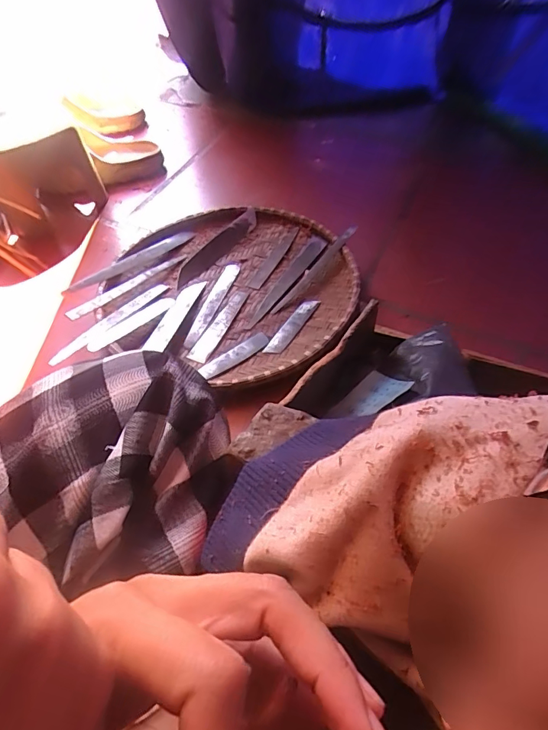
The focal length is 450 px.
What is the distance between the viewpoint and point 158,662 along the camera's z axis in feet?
0.382

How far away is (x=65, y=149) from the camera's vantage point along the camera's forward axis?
0.678 meters

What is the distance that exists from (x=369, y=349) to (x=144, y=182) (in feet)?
1.767

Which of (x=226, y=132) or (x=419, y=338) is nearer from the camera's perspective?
(x=419, y=338)

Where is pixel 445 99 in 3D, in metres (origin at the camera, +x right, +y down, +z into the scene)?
(0.309, -0.478, 0.817)

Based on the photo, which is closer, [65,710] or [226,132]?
[65,710]

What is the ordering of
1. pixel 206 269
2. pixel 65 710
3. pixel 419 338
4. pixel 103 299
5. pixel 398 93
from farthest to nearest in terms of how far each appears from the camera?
pixel 398 93 > pixel 206 269 > pixel 103 299 > pixel 419 338 > pixel 65 710

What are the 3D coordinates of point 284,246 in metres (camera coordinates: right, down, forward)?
(0.015, -0.169, 0.640)

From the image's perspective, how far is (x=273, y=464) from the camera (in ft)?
0.953

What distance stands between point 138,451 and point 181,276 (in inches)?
14.41

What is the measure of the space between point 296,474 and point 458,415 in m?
0.100

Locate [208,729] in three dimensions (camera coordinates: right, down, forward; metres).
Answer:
(-0.016, 0.088, 0.107)

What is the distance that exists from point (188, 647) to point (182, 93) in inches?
41.05

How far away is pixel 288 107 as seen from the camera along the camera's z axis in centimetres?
93.0

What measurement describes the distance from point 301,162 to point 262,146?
8.5cm

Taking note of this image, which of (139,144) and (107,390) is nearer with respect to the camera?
(107,390)

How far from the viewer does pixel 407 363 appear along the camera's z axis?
409mm

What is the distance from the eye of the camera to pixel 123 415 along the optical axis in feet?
1.078

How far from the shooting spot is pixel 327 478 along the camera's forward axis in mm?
257

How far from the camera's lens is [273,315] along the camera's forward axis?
57.4cm

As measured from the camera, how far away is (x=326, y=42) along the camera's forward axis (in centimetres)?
75.1

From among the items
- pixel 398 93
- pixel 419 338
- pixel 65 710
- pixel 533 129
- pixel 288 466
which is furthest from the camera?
pixel 398 93

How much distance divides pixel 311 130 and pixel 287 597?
2.896 ft
